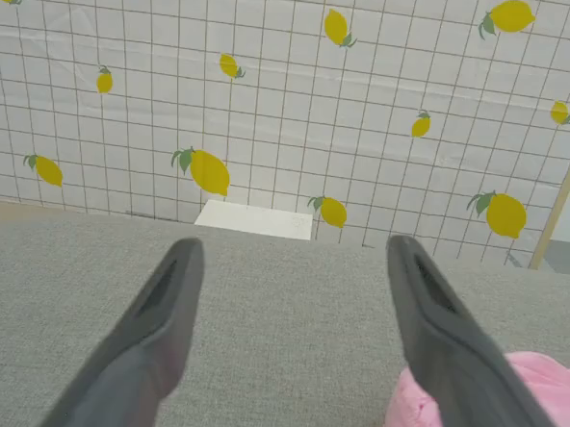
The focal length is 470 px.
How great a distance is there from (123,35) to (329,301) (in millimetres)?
695

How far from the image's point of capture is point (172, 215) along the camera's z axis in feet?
3.257

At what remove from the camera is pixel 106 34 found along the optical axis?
0.838 m

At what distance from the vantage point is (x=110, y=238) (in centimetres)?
42.3

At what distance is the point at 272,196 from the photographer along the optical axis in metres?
0.957

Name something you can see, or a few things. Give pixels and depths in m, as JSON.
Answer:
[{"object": "lemon-patterned panel", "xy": [258, 62], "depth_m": 0.840}]

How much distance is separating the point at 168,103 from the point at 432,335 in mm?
863

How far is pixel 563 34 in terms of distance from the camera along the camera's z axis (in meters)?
0.780

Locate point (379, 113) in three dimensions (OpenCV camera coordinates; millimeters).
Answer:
(169, -182, 864)

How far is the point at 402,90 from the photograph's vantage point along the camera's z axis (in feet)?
2.761

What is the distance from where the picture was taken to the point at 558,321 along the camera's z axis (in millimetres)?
363

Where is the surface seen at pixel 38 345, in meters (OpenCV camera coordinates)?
(-0.154, 0.082, 0.288)

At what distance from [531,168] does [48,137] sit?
3.070 feet

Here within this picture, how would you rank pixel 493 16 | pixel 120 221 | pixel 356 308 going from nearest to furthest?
pixel 356 308
pixel 120 221
pixel 493 16

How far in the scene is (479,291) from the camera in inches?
15.46

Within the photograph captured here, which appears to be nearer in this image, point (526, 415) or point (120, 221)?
point (526, 415)

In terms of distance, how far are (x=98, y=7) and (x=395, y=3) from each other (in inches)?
19.98

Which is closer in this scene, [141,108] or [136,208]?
[141,108]
